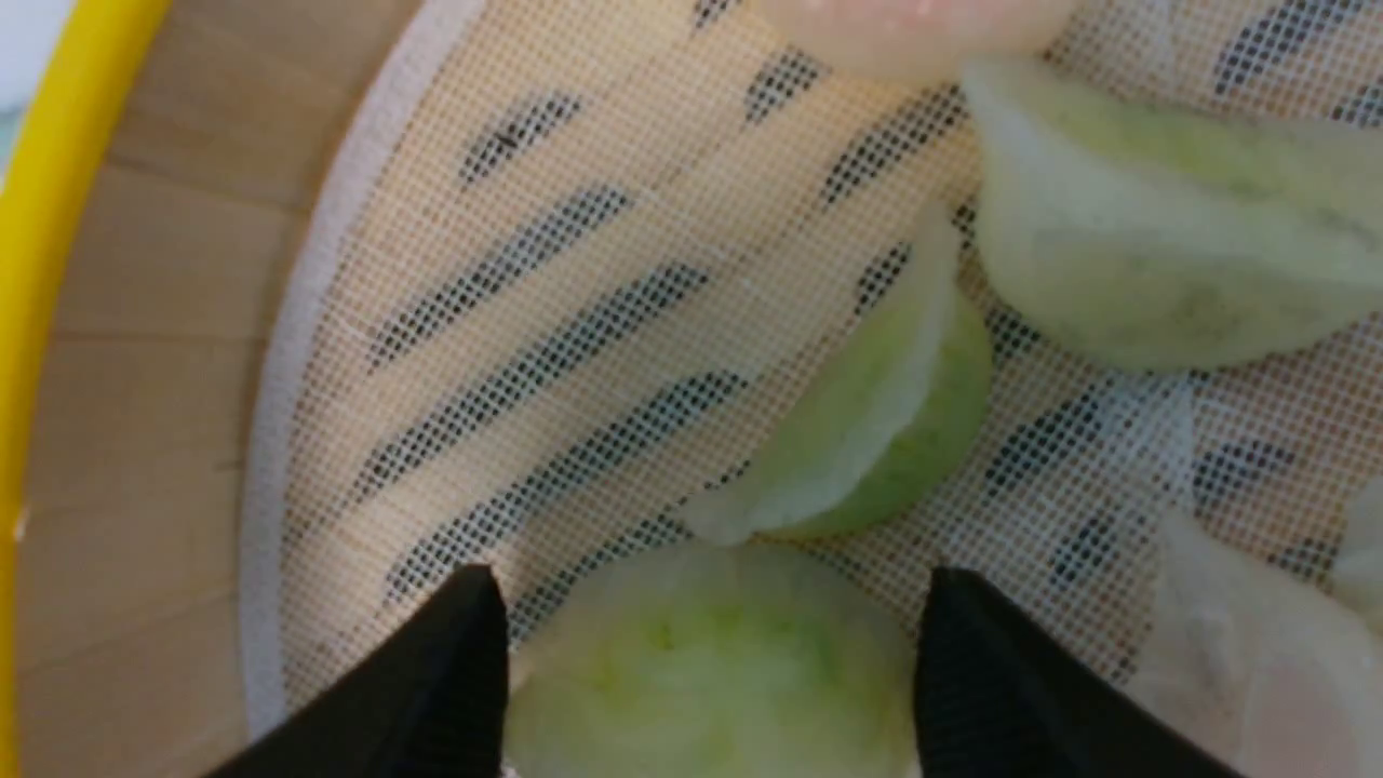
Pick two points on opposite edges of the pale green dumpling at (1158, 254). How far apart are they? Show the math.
Physical size ≈ 2.6 cm
Opposite edges: (1135, 369), (1189, 111)
Apparent size = √((1189 − 1135)² + (369 − 111)²) = 264 px
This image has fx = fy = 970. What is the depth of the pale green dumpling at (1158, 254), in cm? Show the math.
Distance from the camera = focal length × physical size ÷ apparent size = 970 × 2.6 ÷ 264 = 9.6 cm
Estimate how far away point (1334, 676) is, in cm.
9.5
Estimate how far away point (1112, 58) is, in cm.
10.5
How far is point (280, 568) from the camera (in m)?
0.123
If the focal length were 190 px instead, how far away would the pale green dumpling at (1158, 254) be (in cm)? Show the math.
Distance from the camera = focal length × physical size ÷ apparent size = 190 × 2.6 ÷ 264 = 1.9 cm
